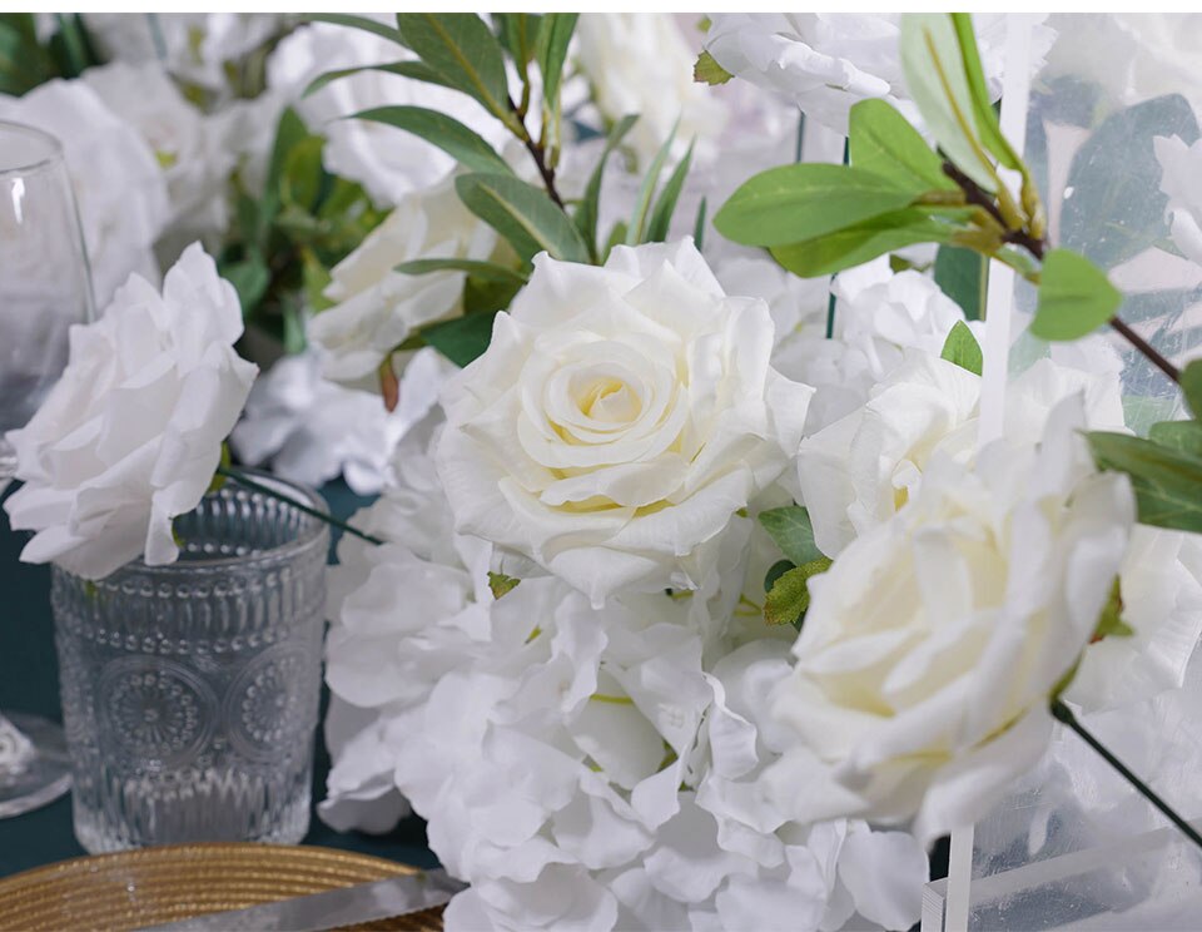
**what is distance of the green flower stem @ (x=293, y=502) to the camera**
73.2 centimetres or so.

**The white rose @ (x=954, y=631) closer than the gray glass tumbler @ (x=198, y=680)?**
Yep

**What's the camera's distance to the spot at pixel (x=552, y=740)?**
Estimated at 63.6 centimetres.

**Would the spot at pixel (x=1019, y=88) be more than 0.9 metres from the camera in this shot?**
Nope

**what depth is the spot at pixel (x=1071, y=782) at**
About 55.3 centimetres from the camera.

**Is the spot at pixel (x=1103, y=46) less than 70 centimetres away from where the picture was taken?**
Yep

